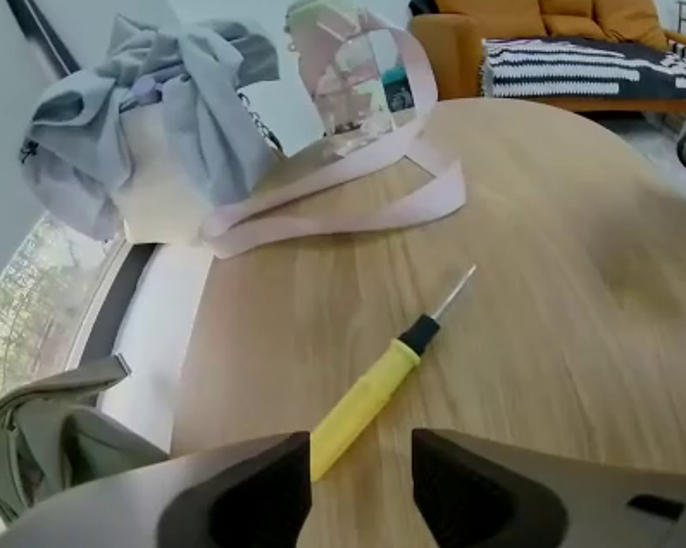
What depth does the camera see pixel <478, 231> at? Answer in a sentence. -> It's roughly 7.3 in from the lens.
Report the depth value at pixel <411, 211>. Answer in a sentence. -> I'd estimate 7.8 in.
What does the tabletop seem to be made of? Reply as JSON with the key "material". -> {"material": "wood"}
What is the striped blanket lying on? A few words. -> On the orange sofa
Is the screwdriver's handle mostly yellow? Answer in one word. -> Yes
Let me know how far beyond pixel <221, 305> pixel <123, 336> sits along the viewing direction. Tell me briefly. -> About 6.8 in further away.
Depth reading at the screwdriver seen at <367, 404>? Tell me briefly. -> About 4.9 in.
